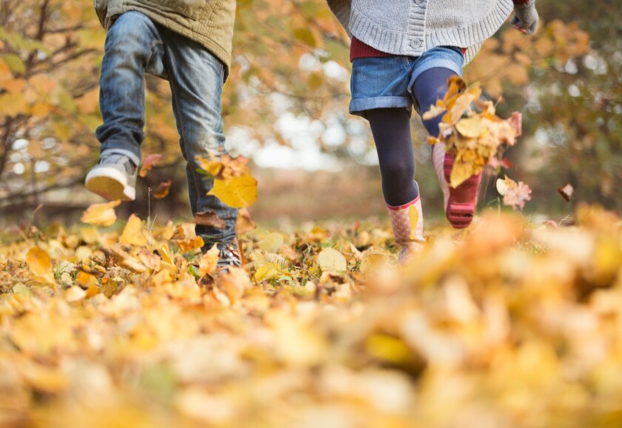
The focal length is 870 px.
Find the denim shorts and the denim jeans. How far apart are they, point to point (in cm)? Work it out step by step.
Denim shorts: pixel (395, 78), depth ≈ 221.4 cm
Denim jeans: pixel (187, 102), depth ≈ 223.9 cm
Difference in the image plane ≈ 53.4 cm
Depth difference = 223.9 - 221.4 = 2.5 cm
Straight-line distance = √(difference in the image plane² + depth difference²) = √(53.4² + 2.5²) = 53.5 cm
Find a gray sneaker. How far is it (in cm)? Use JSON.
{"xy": [114, 175], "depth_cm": 193.4}
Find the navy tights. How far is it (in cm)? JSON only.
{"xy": [400, 138], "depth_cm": 227.0}
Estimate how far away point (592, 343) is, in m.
1.337
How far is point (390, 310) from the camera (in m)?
1.354
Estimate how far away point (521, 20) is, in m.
2.379
